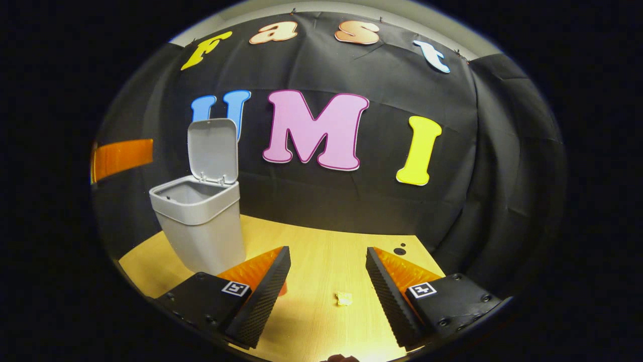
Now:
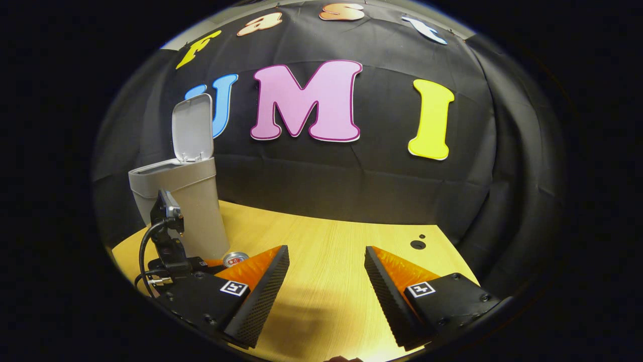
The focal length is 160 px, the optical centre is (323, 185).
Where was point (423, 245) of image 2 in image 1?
[403, 252]
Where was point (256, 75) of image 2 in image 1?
[270, 97]
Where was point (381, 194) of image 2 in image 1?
[370, 211]
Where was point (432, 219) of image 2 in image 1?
[412, 231]
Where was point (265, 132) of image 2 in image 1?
[277, 156]
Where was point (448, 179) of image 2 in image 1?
[427, 199]
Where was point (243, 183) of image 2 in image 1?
[251, 197]
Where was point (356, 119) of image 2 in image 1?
[358, 152]
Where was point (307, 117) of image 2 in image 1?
[316, 147]
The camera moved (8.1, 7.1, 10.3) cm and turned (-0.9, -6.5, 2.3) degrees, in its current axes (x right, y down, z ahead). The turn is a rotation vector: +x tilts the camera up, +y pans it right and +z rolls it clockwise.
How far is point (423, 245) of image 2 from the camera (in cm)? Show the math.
Match in image 1: (403, 252)
Lens distortion: too large to triangulate
Estimated depth ≈ 44.5 cm
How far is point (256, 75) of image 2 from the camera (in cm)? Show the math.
Match in image 1: (270, 97)
Lens distortion: too large to triangulate
Estimated depth ≈ 39.8 cm
